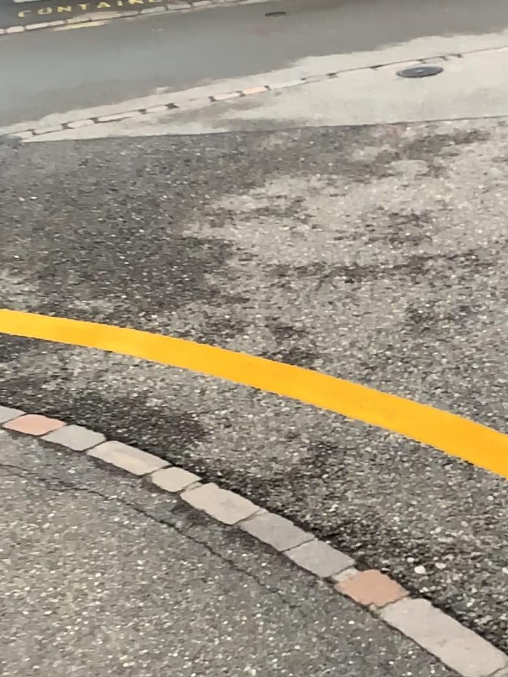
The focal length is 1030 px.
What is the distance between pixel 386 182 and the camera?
4.68 m

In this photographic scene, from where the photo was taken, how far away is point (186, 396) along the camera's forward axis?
3.09 metres

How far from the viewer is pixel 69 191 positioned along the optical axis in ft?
16.7

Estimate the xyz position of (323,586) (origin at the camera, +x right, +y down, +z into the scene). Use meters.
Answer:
(0.15, 0.53, 2.19)

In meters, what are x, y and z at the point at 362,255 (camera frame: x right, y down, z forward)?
(0.41, -0.32, 3.93)

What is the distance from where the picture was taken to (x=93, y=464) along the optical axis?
2761 millimetres

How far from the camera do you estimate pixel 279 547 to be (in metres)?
2.35

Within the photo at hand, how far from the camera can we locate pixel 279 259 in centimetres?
400

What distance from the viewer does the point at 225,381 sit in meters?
3.14

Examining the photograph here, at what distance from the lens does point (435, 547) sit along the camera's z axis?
229cm

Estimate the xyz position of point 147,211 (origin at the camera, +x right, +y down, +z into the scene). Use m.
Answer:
(-0.48, -0.57, 4.72)

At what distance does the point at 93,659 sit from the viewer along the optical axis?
81.8 inches
